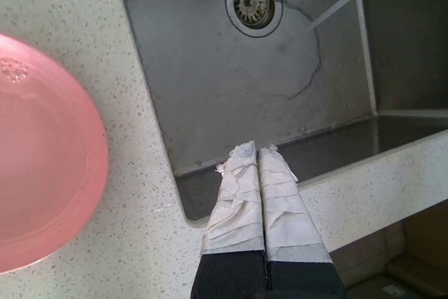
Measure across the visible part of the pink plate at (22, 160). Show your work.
True span ≈ 18.4 cm
Edges: (22, 43), (22, 267)
Span in pixels = 267 - 43 = 224 px
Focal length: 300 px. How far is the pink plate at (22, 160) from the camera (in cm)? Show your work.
Depth = focal length * true span / span in pixels = 300 * 18.4 / 224 = 24.6 cm
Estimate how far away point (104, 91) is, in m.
0.281
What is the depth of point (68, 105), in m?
0.258
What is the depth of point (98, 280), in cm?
29.8
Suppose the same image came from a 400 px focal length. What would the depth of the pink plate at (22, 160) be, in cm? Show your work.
Depth = focal length * true span / span in pixels = 400 * 18.4 / 224 = 32.9 cm
